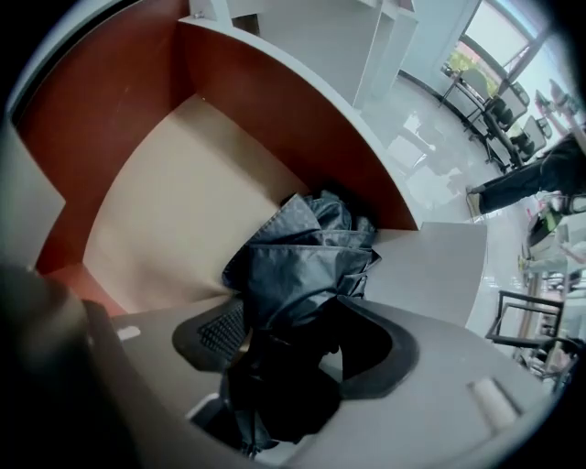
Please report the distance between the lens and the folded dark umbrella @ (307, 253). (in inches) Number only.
3.6

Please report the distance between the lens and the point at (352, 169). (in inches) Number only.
3.9

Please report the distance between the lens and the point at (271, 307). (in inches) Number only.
3.4

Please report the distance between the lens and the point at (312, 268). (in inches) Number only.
3.6

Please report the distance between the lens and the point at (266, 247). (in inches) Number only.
3.6

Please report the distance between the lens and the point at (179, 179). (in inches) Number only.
4.6

